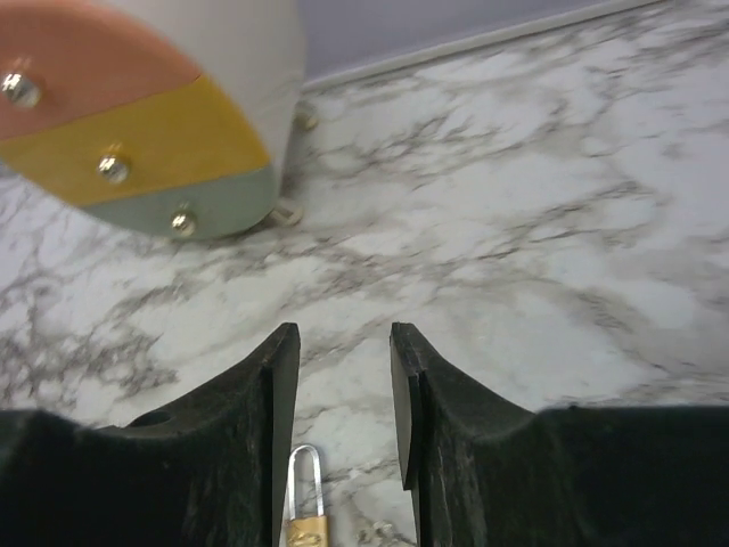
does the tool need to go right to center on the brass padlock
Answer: no
